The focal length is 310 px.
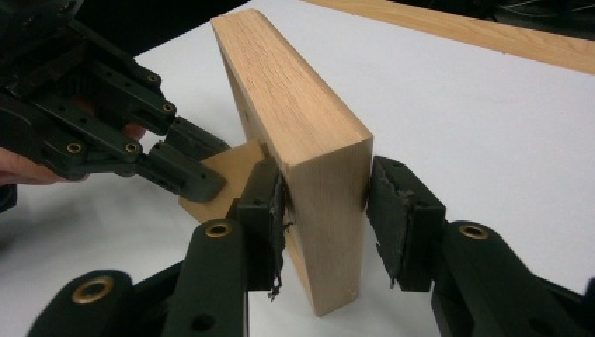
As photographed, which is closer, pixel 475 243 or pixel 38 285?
pixel 475 243

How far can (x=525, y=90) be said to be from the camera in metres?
0.26

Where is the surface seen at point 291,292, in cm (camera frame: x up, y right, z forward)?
(-7.3, -0.3, 17.8)

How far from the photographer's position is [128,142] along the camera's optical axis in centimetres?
14.2

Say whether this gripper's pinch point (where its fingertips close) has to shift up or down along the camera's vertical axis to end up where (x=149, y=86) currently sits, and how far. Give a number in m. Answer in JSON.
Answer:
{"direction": "up", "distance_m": 0.054}

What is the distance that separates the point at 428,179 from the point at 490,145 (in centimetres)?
5.7

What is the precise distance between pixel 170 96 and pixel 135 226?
177 millimetres

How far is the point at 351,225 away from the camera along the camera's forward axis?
0.336 feet

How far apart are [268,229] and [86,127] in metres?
0.11

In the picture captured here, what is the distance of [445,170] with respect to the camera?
21.5 centimetres

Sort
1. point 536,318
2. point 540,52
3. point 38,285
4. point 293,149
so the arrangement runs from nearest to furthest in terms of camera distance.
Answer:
point 536,318 → point 293,149 → point 38,285 → point 540,52

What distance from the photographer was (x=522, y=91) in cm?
25.4

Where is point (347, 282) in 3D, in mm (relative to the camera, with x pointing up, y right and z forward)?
(-55, 24, 145)

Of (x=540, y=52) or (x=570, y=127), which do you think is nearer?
(x=570, y=127)

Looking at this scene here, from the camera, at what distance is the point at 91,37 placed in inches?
6.44

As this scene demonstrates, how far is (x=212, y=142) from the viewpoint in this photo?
0.17 metres

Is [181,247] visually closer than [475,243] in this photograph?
No

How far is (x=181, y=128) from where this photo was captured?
170 mm

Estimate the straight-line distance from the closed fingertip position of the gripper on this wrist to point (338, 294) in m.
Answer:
0.07

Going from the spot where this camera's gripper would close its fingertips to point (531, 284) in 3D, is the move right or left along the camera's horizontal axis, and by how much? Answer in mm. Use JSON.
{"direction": "right", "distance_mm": 31}

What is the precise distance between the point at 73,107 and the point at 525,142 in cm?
28.0

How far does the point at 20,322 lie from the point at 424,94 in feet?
1.13

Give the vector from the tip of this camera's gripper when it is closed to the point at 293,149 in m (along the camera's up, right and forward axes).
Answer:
(0.012, -0.010, -0.030)

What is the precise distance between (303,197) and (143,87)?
132 millimetres

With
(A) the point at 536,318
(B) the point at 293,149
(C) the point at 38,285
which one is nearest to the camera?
(A) the point at 536,318

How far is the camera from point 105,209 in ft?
0.82

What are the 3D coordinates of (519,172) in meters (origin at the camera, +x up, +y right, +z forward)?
(-0.003, 0.150, 0.204)
